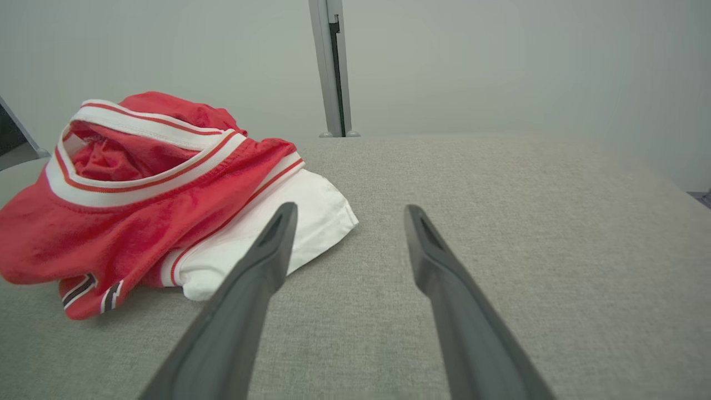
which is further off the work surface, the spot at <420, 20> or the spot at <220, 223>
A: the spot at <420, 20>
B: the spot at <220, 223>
A
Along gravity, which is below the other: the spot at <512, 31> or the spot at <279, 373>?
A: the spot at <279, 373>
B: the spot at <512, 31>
A
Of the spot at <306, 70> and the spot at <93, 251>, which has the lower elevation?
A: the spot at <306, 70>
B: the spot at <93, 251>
A
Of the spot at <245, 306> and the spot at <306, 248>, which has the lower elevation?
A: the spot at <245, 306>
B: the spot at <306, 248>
B
